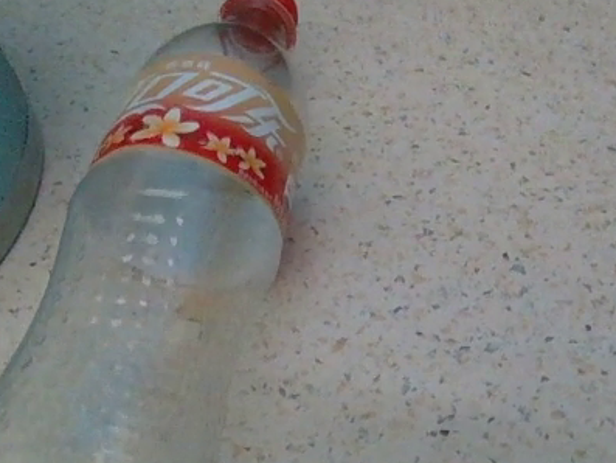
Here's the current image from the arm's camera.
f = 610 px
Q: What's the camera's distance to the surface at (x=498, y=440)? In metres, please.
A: 0.171 metres
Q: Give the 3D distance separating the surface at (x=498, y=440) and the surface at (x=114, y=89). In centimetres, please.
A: 22.7 centimetres
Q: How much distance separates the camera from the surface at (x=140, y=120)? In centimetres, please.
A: 18.1 centimetres
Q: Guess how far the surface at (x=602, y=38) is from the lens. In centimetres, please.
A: 30.0 centimetres
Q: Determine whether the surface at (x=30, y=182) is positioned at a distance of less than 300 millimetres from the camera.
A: Yep
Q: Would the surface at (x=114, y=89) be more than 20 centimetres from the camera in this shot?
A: Yep
